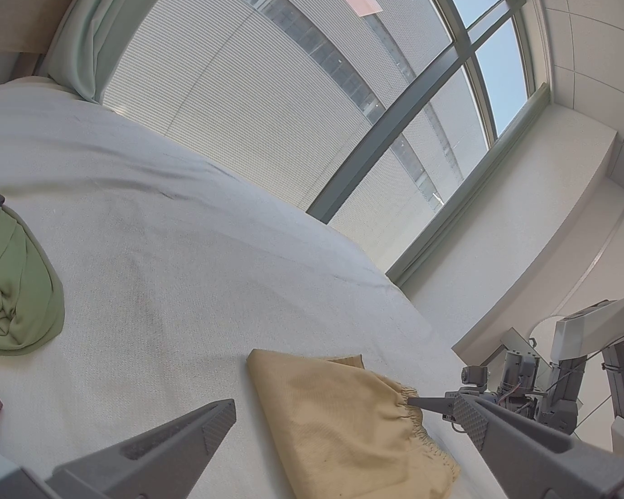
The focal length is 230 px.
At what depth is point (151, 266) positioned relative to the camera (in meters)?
0.27

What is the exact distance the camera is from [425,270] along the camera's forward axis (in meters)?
1.95

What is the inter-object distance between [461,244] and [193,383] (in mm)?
2142

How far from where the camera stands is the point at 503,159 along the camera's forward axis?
1688mm

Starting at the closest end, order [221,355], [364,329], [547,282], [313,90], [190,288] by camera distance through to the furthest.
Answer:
[221,355], [190,288], [364,329], [313,90], [547,282]

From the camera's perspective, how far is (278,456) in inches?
6.51

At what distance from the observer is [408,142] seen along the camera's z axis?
1.50 m

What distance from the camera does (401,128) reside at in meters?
1.31

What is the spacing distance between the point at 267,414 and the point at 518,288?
7.745 ft

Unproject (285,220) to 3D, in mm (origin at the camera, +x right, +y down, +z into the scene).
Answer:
(-102, -109, 898)

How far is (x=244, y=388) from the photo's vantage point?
0.695ft

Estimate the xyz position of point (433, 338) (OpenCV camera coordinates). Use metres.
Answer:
(0.502, 0.362, 0.841)

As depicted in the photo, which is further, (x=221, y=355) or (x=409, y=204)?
(x=409, y=204)

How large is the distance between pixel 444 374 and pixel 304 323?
520 mm

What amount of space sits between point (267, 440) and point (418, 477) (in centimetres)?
16.7

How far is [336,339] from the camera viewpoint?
0.41m

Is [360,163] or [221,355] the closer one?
[221,355]

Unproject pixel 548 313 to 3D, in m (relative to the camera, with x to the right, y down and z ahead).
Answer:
(2.306, 0.552, 1.551)

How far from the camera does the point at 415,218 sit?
6.517ft

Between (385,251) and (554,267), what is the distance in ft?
5.96

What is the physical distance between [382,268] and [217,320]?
196.6 centimetres

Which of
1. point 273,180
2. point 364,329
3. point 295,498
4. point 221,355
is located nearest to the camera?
point 295,498

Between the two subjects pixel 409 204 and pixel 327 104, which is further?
pixel 409 204
